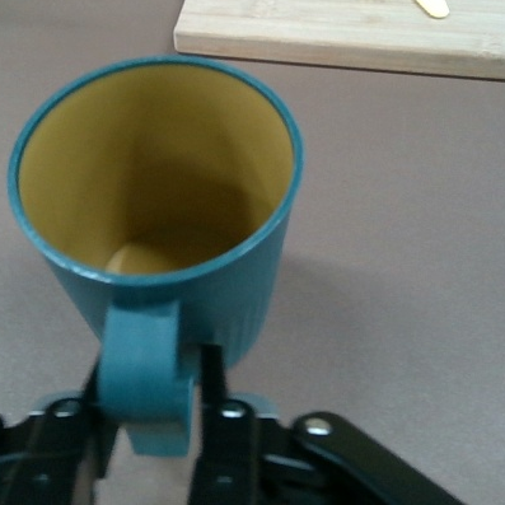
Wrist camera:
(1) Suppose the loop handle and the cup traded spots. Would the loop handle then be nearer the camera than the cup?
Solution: no
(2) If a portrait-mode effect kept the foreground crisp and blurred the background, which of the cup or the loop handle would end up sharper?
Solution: the loop handle
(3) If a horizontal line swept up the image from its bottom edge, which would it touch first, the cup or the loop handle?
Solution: the loop handle
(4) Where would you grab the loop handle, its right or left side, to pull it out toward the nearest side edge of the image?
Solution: left
